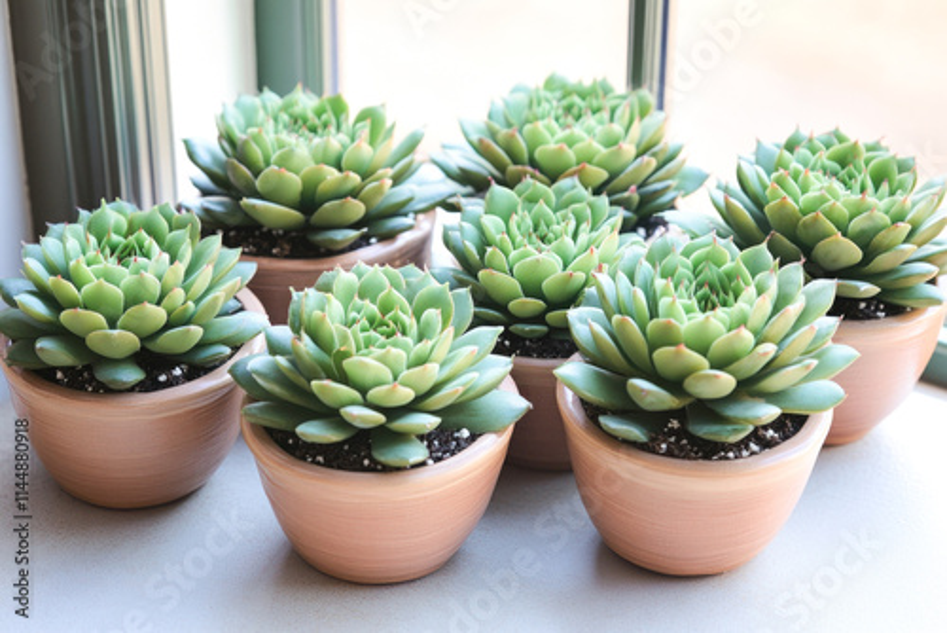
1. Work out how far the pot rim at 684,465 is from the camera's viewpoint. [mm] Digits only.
654
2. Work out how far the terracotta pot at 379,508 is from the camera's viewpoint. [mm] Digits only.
654
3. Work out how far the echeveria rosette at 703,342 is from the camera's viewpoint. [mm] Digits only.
648
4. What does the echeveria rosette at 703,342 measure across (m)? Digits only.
0.109
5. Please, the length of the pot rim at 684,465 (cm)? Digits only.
10.3
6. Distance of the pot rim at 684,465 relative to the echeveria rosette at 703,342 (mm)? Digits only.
50
